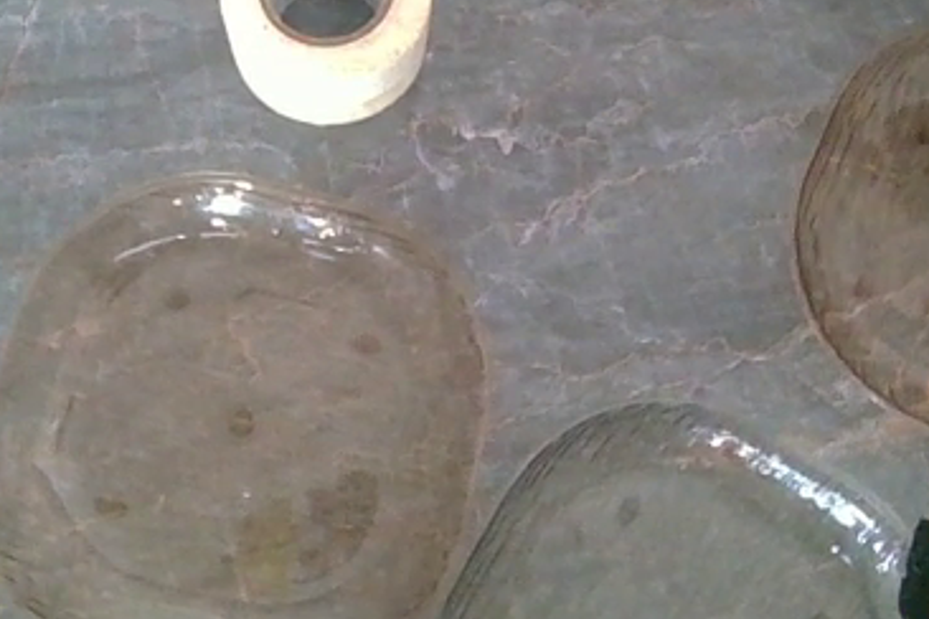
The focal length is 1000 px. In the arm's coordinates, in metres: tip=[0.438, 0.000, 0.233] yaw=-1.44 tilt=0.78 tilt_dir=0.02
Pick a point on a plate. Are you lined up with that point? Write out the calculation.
Plate: pixel (227, 437)
Going straight down, the gripper lands at: (364, 547)
Gap right in the image ≈ -0.043 m
Gap up in the image ≈ 0.033 m
Image right, in the arm's axes = (cos(yaw), sin(yaw)) = (cos(-1.44), sin(-1.44)) = (0.130, -0.991)
Image up, in the arm's axes = (-sin(yaw), cos(yaw)) = (0.991, 0.130)
Move = gap right × image right + gap up × image up = -0.043 × (0.130, -0.991) + 0.033 × (0.991, 0.130) = (0.027, 0.047) m
Target = tip + move = (0.438, 0.000) + (0.027, 0.047) = (0.465, 0.047) m
Length of the move = √(0.027² + 0.047²) = 0.054 m
Lined up (within 0.02 m)? 0.054 ≥ 0.02, so no
